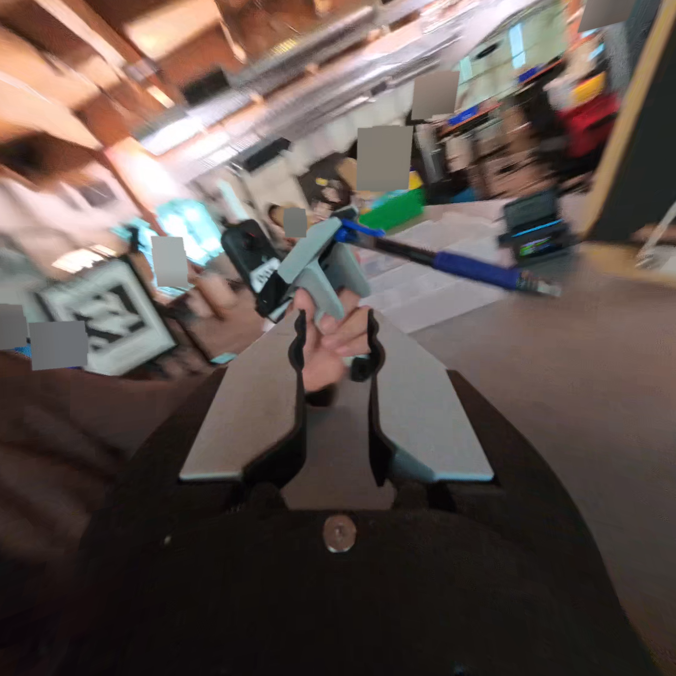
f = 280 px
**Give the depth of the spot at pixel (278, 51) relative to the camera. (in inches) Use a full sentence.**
Seen from the camera, the spot at pixel (278, 51) lies at a depth of 139 in.

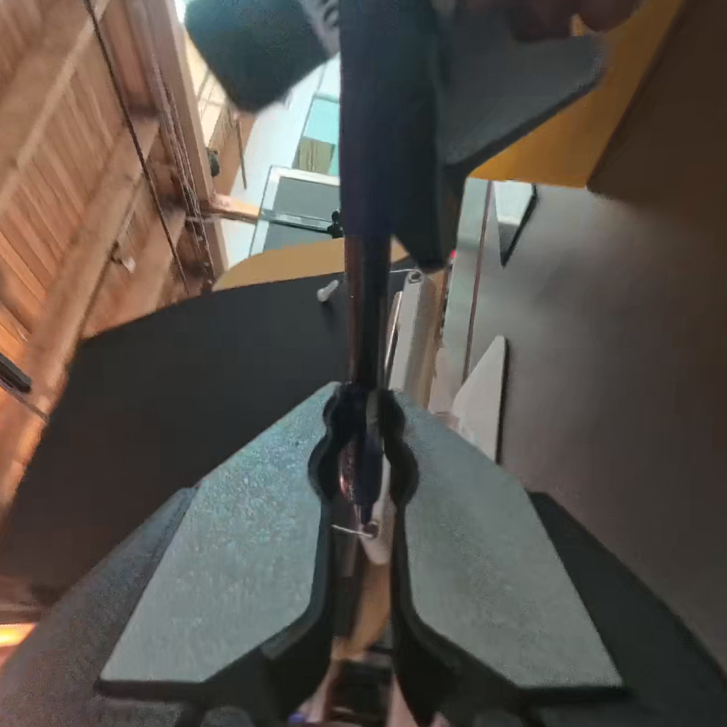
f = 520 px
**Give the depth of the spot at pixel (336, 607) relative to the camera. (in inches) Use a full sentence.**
Seen from the camera, the spot at pixel (336, 607) lies at a depth of 12 in.

